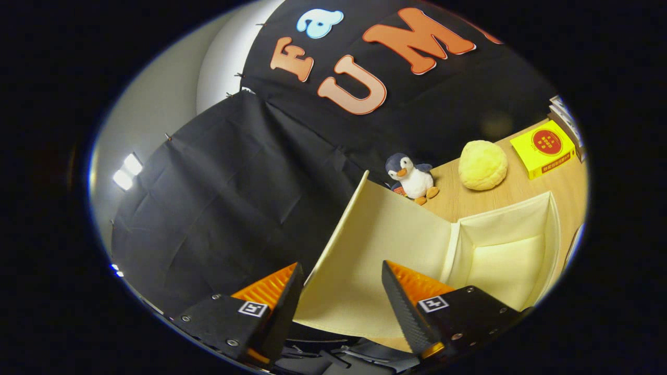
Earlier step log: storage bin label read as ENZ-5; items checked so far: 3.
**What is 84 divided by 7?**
12

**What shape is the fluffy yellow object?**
It is roughly round, like a ball.

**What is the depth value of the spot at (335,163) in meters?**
1.019

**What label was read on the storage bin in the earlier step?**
ENZ-5

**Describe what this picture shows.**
A fisheye view past two black and orange gripper fingers shows an open cream box, a toy penguin, a fluffy yellow object and a yellow package on a wooden surface, with black cloth and large letters behind.

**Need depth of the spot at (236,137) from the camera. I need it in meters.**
0.785

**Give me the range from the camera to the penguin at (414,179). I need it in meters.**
0.568

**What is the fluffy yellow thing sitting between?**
The toy penguin and the yellow package

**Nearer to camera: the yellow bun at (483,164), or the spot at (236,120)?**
yellow bun at (483,164)

